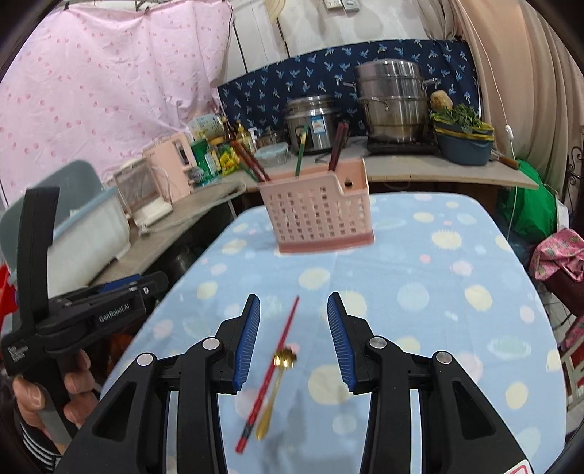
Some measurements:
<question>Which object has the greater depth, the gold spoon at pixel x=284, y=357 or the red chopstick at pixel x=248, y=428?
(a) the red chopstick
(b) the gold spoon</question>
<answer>(b)</answer>
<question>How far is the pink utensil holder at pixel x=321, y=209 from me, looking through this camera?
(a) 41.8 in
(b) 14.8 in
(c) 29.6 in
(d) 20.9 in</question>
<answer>(b)</answer>
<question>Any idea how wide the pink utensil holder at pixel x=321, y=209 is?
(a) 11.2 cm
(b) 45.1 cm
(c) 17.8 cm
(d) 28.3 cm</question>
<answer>(c)</answer>
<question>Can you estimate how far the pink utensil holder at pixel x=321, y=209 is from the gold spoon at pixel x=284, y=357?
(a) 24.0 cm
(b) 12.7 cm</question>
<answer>(a)</answer>
